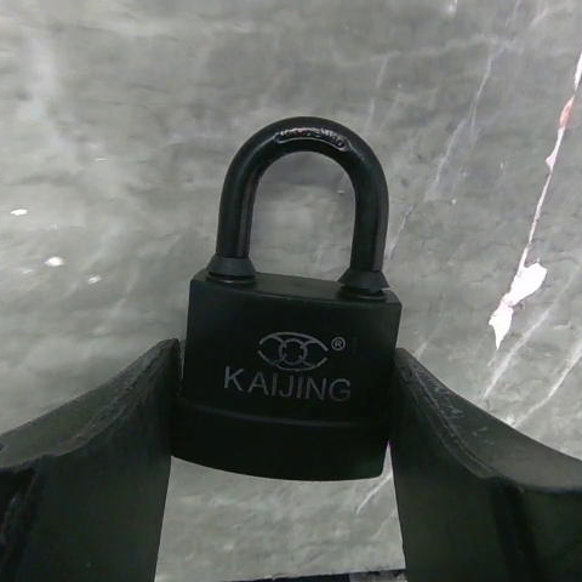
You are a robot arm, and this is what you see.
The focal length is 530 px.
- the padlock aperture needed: 5.0 cm
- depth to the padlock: 12.2 cm
